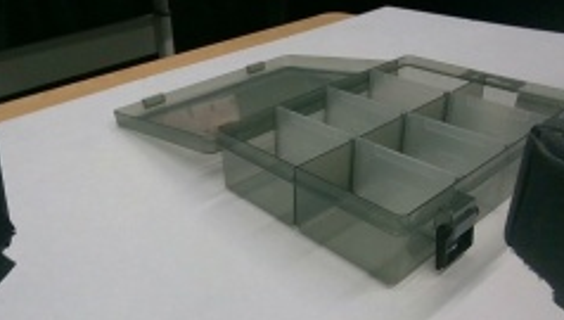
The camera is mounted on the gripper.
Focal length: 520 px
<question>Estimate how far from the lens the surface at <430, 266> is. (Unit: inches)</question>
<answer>Its depth is about 10.3 in.</answer>
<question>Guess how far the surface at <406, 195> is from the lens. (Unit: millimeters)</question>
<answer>Close to 281 mm.</answer>
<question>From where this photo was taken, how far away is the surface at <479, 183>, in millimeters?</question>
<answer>Roughly 266 mm.</answer>
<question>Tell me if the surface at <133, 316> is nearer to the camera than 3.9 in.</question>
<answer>No.</answer>
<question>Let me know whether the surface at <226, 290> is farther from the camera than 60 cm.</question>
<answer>No.</answer>
